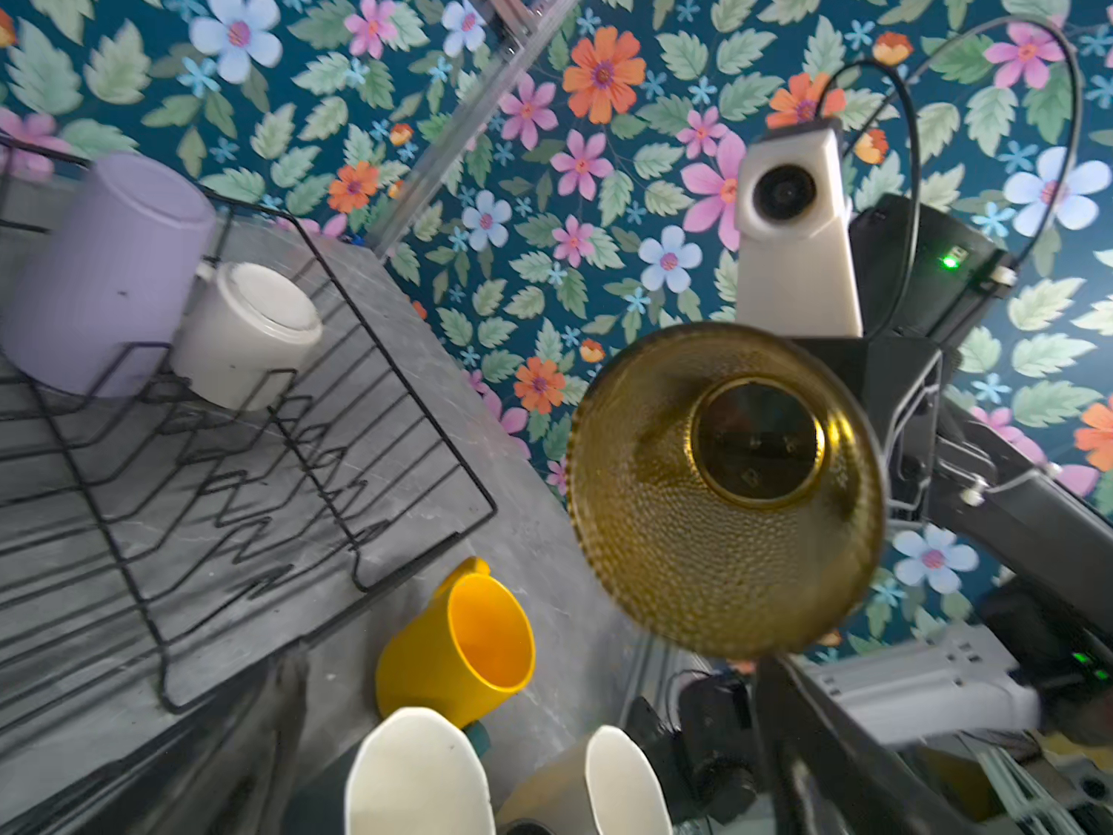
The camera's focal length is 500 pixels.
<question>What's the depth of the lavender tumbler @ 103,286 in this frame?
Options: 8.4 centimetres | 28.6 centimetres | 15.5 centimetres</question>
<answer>28.6 centimetres</answer>
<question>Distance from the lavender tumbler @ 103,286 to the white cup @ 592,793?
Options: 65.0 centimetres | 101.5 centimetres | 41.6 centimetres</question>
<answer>41.6 centimetres</answer>
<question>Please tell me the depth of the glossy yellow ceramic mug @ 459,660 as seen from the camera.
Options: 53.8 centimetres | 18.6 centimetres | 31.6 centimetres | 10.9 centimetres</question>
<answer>31.6 centimetres</answer>
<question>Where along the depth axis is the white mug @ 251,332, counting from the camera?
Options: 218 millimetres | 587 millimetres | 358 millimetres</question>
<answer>358 millimetres</answer>
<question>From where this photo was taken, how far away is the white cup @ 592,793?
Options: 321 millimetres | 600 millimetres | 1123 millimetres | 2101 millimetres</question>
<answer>321 millimetres</answer>
